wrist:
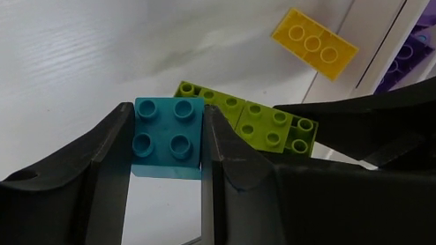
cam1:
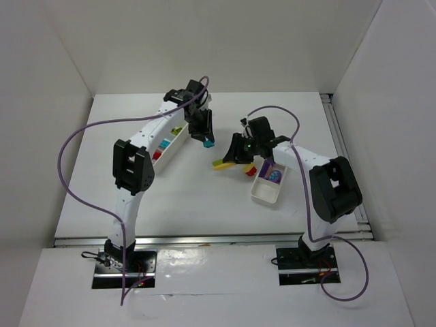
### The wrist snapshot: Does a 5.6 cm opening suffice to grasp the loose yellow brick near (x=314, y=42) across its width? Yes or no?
Yes

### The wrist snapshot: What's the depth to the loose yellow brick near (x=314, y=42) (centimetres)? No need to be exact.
28 cm

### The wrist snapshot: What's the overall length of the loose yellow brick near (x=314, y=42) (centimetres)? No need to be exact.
6 cm

